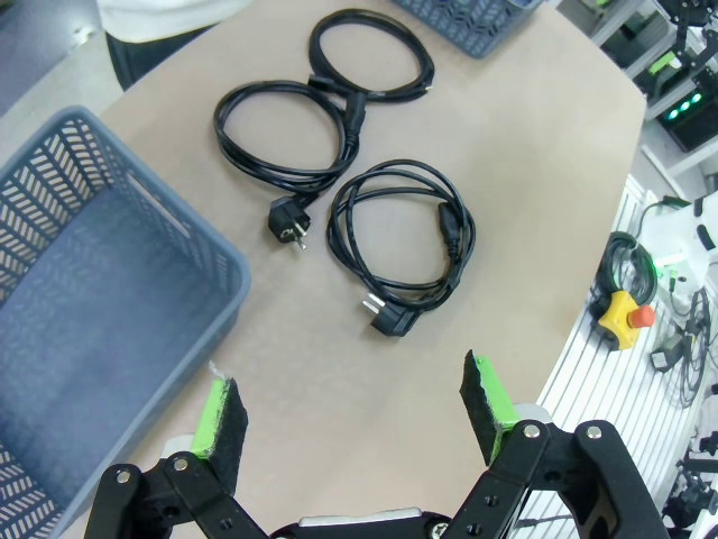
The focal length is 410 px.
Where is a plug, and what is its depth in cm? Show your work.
Pixel: (393, 320)
Edge pixels: (382, 332), (392, 304)
Size in pixels = sqrt((392 - 382)^2 + (332 - 304)^2) = 30 px
Real size: about 2.8 cm
Distance = focal length * real size / size in pixels = 410 * 2.8 / 30 = 38.3 cm
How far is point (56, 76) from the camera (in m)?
1.187
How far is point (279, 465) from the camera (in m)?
0.343
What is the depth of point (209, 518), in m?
0.075
